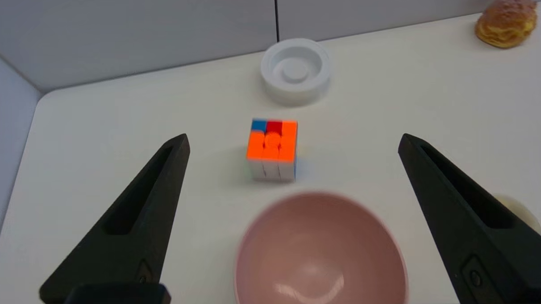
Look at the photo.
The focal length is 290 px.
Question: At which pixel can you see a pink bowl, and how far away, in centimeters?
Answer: [321, 253], 31.3cm

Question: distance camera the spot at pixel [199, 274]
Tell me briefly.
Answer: Approximately 32.2cm.

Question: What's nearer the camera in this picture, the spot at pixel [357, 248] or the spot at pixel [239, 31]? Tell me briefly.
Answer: That's the spot at pixel [357, 248].

